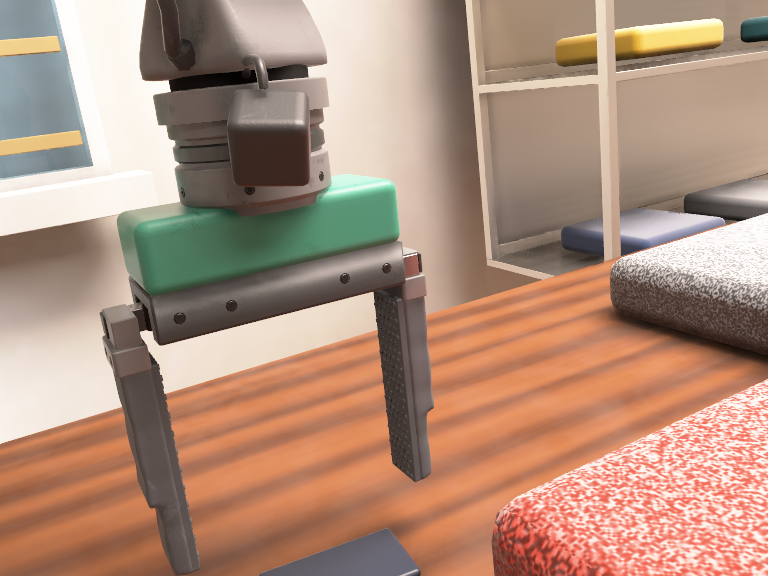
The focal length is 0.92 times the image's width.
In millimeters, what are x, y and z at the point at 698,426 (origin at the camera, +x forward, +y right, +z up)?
(335, 149, -66)

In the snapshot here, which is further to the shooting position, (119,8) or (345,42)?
(345,42)

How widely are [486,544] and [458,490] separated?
0.052 meters

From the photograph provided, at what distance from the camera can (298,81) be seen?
26.7 cm

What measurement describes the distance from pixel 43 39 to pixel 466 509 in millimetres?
1082

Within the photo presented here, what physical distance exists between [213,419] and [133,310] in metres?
0.264

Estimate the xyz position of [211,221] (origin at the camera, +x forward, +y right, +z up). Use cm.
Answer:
(27.0, -6.6, 2.5)

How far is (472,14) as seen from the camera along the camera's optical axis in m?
1.333

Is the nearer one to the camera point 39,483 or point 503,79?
point 39,483

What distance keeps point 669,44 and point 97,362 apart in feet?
3.889

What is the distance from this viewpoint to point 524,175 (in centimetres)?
148.4

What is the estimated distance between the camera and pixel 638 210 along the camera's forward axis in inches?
57.10

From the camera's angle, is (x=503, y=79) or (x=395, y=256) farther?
(x=503, y=79)

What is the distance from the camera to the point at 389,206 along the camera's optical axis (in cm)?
30.7

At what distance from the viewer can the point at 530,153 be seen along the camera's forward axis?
148.1 centimetres

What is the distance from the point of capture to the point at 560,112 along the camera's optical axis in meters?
1.499

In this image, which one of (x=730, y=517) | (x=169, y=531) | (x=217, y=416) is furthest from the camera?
(x=217, y=416)

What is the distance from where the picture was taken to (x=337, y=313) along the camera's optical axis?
1.619 m

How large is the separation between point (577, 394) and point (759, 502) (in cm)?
22.8

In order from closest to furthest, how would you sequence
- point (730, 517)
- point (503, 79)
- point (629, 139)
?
point (730, 517) → point (503, 79) → point (629, 139)

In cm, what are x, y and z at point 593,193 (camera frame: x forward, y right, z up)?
(159.0, 47.1, 21.2)

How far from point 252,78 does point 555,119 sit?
132.9 centimetres

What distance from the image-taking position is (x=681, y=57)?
1636 mm
